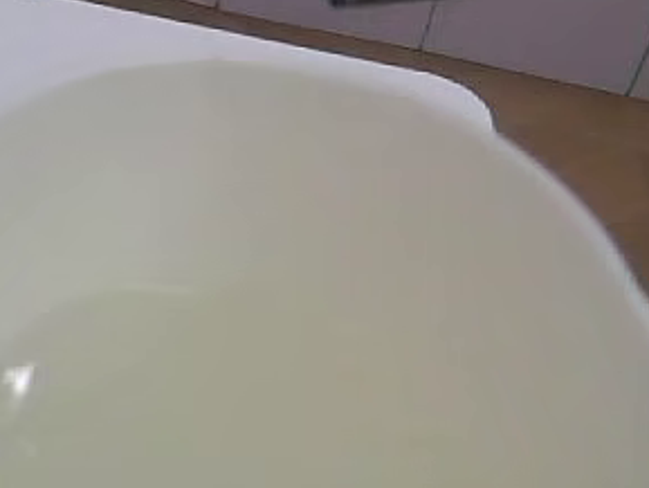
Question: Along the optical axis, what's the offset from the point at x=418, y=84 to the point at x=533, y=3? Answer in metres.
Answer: Roughly 1.70 m

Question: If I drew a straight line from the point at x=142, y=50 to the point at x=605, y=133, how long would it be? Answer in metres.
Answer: Roughly 1.79 m

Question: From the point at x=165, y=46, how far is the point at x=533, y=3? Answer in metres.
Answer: Roughly 1.82 m

